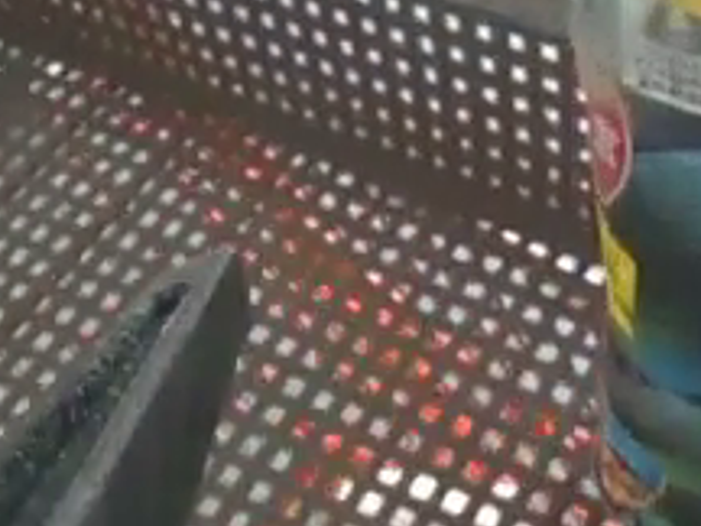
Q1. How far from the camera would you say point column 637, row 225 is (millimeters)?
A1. 184 millimeters.

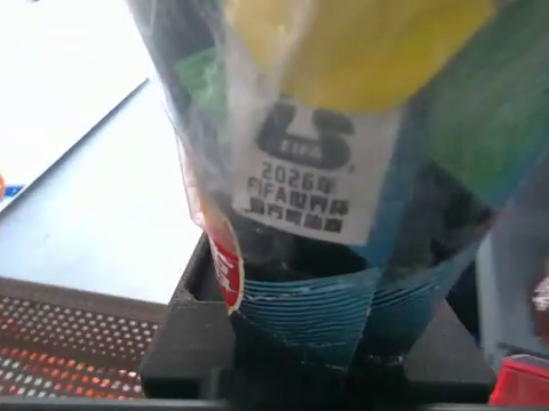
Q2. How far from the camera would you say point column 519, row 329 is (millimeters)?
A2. 260 millimeters.

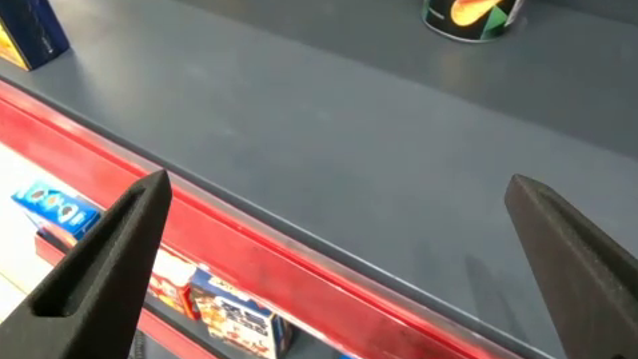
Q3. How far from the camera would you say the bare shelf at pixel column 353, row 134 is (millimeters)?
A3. 261 millimeters.

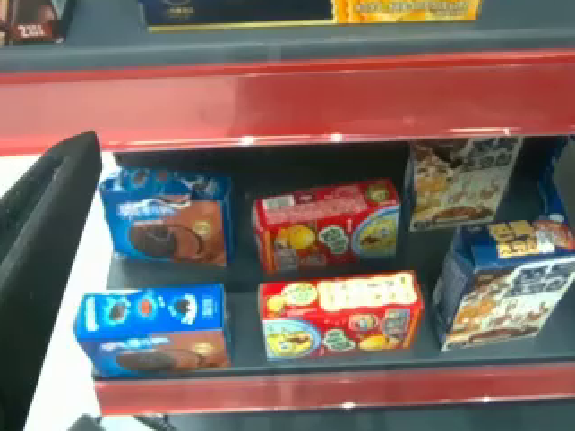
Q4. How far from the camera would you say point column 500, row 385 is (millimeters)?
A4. 593 millimeters.

